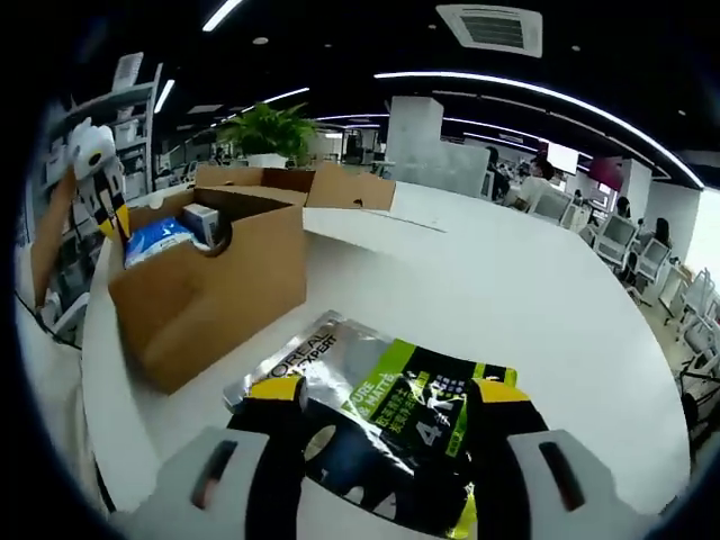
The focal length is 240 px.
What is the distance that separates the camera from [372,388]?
0.420 ft

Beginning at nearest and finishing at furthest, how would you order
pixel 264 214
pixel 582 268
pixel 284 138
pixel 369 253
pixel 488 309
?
pixel 264 214, pixel 488 309, pixel 369 253, pixel 582 268, pixel 284 138

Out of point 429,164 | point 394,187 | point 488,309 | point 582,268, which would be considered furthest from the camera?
point 429,164

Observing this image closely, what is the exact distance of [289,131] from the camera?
680mm

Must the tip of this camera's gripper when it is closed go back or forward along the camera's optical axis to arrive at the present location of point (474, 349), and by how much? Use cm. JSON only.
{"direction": "forward", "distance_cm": 5.0}

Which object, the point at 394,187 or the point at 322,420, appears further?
the point at 394,187

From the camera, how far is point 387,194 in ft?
0.898

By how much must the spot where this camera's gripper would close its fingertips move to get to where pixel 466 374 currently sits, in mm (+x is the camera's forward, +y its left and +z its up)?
(18, -49, -14)

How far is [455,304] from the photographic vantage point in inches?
9.14

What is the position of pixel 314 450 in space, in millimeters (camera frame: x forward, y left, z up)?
(88, 32, -85)

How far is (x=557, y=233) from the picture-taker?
63.1cm

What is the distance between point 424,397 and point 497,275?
234 millimetres

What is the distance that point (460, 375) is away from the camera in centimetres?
14.4

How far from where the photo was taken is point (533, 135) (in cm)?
406.5

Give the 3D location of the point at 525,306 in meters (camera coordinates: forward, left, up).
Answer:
(0.238, -0.171, -0.038)

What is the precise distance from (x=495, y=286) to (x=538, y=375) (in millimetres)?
141

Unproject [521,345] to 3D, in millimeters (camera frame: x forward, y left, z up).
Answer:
(181, -129, -66)

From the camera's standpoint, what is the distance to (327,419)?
0.106 meters

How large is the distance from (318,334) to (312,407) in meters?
0.064

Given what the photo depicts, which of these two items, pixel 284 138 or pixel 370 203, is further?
pixel 284 138

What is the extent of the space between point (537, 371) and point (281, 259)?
225 millimetres

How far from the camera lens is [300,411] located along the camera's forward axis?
0.265 ft

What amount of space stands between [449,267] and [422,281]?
6.2cm

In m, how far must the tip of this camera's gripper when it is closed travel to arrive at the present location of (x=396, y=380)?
0.014

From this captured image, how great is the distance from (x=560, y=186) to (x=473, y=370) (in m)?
3.601

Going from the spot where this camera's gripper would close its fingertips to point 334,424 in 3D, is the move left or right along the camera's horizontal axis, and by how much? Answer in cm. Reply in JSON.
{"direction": "left", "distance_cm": 3.5}

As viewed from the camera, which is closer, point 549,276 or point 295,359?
point 295,359
